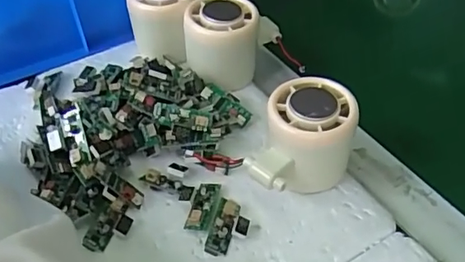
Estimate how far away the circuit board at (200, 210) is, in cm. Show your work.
Opposite edges: (212, 183), (193, 231)
True size ≈ 3.2 cm
Size in pixels = √((212 - 193)² + (231 - 183)²) = 52 px
Focal length ≈ 520 px
Depth = focal length × true size / size in pixels = 520 × 3.2 / 52 = 32.0 cm
